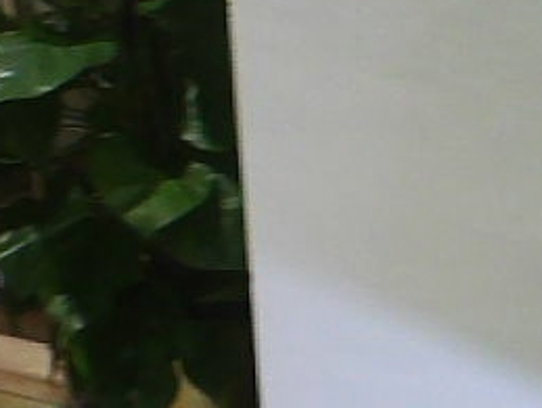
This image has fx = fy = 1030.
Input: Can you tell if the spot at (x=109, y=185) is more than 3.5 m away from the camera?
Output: Nope
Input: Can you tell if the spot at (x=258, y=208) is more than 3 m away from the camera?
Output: Nope
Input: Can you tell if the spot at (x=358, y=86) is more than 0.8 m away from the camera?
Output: Yep
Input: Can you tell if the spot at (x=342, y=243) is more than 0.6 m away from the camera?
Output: Yep
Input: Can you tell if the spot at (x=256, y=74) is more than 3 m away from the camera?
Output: Nope
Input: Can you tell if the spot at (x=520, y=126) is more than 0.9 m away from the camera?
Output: Yep
